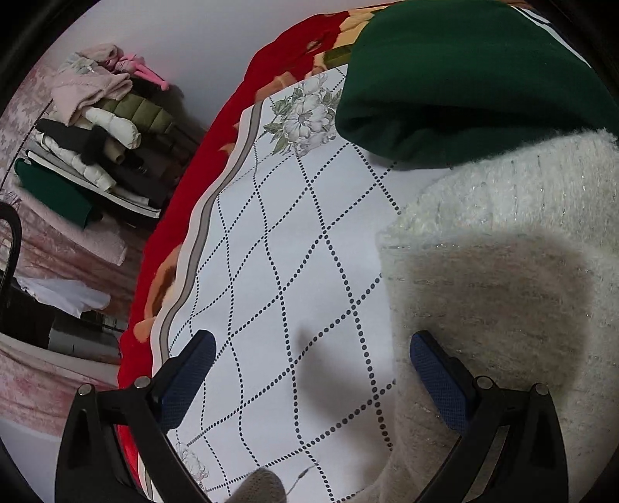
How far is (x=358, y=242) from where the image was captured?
0.167m

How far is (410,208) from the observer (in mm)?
149

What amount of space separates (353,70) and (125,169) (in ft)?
3.864

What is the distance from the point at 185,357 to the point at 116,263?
121.9 cm

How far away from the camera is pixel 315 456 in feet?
0.398

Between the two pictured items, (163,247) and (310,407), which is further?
(163,247)

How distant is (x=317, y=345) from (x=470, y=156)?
0.175 metres

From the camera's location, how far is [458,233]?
4.84 inches

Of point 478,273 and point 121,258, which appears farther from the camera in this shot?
point 121,258

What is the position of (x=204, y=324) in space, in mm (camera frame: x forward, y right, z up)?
(222, -113, -68)

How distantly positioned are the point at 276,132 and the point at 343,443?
34.7cm

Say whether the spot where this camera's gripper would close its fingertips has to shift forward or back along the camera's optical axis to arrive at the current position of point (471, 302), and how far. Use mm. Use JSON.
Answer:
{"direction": "back", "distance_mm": 25}

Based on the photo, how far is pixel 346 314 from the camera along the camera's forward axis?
0.501 ft

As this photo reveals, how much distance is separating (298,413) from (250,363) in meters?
0.060

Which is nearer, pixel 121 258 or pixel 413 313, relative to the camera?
pixel 413 313

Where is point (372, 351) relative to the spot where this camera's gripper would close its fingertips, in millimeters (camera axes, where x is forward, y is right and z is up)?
(4, 37, -22)

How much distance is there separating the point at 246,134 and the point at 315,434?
0.387m

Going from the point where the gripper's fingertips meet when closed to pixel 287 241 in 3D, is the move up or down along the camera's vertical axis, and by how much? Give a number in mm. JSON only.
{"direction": "up", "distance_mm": 50}

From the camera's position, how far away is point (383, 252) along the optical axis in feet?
0.499

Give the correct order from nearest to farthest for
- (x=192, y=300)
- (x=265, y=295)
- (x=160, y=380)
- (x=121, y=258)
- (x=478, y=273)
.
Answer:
(x=160, y=380)
(x=478, y=273)
(x=265, y=295)
(x=192, y=300)
(x=121, y=258)

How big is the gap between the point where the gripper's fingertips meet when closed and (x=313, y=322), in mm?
34

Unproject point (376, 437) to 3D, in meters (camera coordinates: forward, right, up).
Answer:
(0.110, 0.039, -0.109)

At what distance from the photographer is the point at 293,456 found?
12.8 centimetres

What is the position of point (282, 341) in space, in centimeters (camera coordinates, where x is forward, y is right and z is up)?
(17.0, -2.2, -6.2)

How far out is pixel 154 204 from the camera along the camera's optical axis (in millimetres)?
977

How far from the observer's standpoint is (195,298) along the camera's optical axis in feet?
0.806

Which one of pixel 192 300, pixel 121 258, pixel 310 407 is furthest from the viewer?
pixel 121 258
